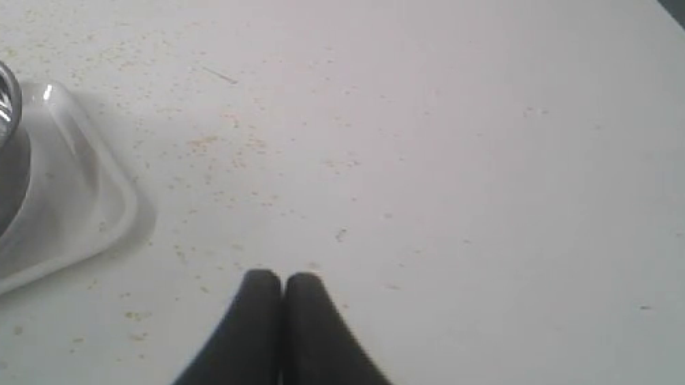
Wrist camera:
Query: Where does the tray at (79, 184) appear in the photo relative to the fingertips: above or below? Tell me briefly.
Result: In the photo, the tray at (79, 184) is above the fingertips.
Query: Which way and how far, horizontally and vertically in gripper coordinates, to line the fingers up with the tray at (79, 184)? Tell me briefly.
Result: Shift 11.5 cm left and 8.7 cm down.
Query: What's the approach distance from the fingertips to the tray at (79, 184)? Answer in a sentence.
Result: For the fingertips to be even with the tray at (79, 184), the arm must advance 26.1 cm.
